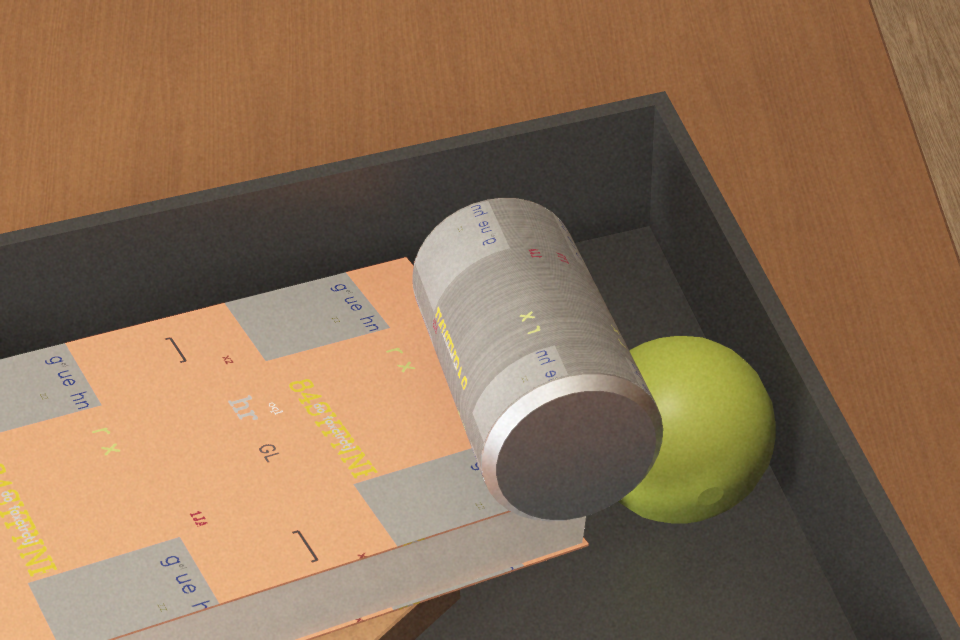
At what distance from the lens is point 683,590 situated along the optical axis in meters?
0.741

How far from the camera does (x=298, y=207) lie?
0.810m

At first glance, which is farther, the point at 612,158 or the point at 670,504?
the point at 612,158

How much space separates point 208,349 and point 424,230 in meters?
0.126

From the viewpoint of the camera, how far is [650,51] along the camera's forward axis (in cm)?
96.8

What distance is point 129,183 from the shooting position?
914 millimetres

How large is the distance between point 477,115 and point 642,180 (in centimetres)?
11.7

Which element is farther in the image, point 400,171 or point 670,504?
point 400,171

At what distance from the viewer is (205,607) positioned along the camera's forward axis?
64.8 centimetres

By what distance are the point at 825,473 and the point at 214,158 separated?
356 millimetres

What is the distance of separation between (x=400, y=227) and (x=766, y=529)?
0.676 feet

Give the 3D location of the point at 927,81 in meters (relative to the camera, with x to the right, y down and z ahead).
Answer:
(0.526, -0.281, 2.269)

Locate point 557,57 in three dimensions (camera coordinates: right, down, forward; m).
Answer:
(0.039, -0.132, 0.968)

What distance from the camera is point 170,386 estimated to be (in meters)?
0.739

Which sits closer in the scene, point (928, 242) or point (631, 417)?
point (631, 417)

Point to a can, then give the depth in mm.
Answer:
(534, 362), 664 mm

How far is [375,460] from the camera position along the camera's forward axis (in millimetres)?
714

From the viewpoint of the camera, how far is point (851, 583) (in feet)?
2.345
